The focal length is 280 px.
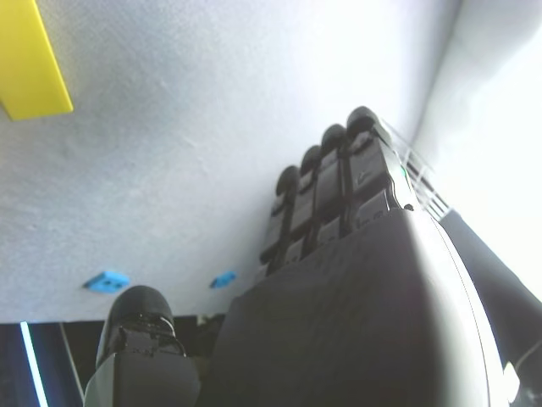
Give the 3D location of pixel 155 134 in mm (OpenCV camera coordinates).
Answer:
(-103, -63, 214)

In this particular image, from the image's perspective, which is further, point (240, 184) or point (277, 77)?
point (240, 184)

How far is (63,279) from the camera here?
28.0cm

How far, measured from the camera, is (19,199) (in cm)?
18.9

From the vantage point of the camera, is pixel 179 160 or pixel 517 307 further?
pixel 517 307

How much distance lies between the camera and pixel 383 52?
0.994 ft

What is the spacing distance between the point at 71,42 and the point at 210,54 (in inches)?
3.16

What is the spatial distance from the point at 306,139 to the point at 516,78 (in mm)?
266

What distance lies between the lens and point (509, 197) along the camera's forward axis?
468 mm

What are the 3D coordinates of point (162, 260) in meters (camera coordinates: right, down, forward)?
(-0.168, 0.058, 0.366)

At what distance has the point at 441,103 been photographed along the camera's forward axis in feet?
1.47

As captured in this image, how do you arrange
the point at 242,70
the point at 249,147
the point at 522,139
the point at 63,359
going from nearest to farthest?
the point at 242,70 < the point at 249,147 < the point at 522,139 < the point at 63,359

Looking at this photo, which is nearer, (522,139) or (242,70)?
(242,70)

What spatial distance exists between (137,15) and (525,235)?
62.5 cm

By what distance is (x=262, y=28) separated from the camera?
0.20 metres

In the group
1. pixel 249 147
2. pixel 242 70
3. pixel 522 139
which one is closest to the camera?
pixel 242 70

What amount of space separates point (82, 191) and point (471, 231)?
2.268 feet

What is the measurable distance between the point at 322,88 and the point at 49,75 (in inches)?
8.86

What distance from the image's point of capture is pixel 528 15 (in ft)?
0.92

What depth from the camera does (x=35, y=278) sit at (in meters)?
0.26

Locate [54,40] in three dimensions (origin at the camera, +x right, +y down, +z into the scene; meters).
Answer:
(-0.118, -0.089, 0.136)

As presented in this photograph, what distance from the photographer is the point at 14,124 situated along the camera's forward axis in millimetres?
153

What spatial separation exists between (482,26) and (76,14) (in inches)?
15.81
